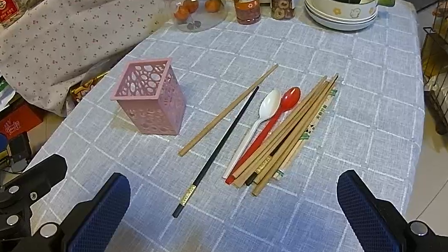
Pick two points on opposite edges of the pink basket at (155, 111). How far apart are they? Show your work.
Actual size ≈ 11.7 cm
Edge pixels: (144, 60), (152, 134)
Size in the image = √((152 - 144)² + (134 - 60)²) = 74 px
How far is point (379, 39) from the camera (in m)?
0.48
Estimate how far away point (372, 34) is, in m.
0.49
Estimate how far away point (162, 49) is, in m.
0.56
